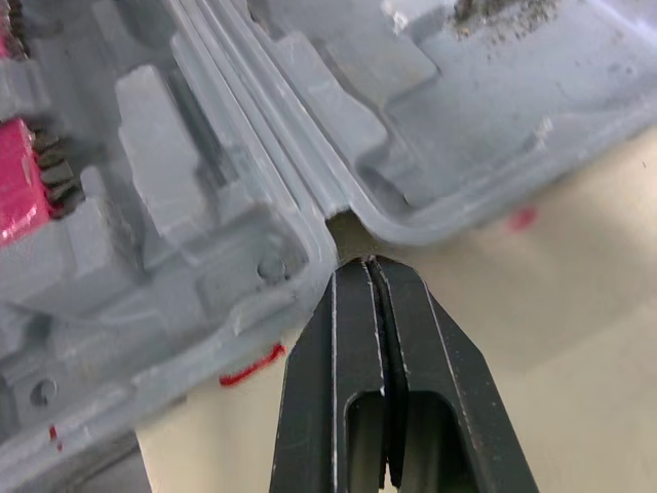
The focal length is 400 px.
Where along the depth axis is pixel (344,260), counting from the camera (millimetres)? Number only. 110
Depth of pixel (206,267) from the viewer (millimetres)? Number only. 116
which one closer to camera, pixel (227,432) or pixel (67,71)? pixel (227,432)
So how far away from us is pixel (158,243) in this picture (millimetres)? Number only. 121
